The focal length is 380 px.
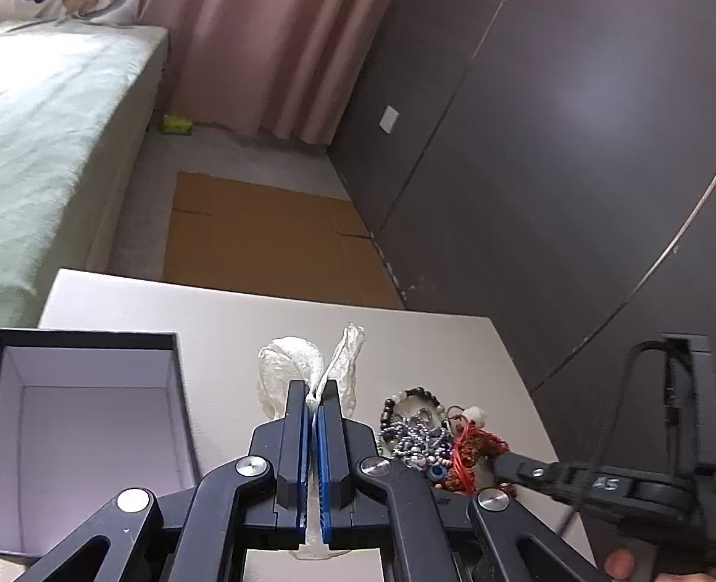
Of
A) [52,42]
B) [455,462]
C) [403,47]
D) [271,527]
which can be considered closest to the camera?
[271,527]

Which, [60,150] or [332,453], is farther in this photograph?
[60,150]

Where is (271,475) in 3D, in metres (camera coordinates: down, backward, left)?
(0.041, -0.075, 0.018)

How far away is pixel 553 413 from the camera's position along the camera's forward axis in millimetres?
635

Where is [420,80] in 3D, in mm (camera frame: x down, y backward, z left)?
(-668, -1074, -218)

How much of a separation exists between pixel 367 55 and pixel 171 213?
3.371ft

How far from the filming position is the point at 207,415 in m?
0.211

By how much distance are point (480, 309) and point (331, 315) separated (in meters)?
0.603

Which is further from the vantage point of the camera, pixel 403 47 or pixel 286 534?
pixel 403 47

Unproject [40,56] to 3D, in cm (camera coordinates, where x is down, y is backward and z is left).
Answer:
(-53.9, -49.8, 68.5)

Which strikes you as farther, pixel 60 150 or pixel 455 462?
pixel 60 150

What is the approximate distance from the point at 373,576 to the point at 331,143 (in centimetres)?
164.3

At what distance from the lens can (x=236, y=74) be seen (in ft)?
3.967

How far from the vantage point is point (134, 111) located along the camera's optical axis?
66.1cm

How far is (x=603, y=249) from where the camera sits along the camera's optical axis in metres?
0.582

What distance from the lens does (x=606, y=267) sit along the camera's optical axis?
22.60 inches

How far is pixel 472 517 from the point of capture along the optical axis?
67mm

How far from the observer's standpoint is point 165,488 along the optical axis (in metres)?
0.164

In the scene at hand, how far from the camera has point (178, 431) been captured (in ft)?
0.542

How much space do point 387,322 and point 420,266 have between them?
0.722 meters

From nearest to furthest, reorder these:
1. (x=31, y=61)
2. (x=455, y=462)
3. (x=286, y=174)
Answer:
(x=455, y=462) → (x=31, y=61) → (x=286, y=174)

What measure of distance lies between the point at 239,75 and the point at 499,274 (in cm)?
114.8

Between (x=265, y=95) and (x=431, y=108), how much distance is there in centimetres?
66.3
